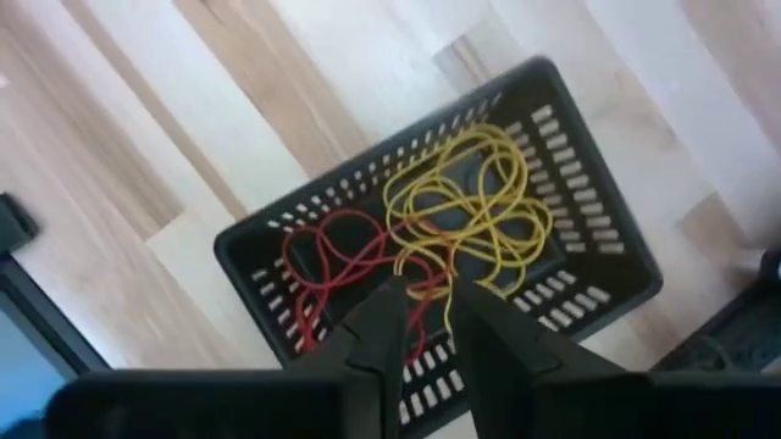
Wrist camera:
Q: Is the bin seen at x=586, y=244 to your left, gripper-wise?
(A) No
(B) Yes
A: (A)
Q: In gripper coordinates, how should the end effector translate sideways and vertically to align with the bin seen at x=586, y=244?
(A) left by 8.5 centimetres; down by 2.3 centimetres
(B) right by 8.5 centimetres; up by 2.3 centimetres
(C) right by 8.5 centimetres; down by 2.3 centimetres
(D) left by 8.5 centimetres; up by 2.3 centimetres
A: (C)
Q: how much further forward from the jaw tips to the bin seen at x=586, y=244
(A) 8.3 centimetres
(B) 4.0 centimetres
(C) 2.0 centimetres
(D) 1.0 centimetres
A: (A)
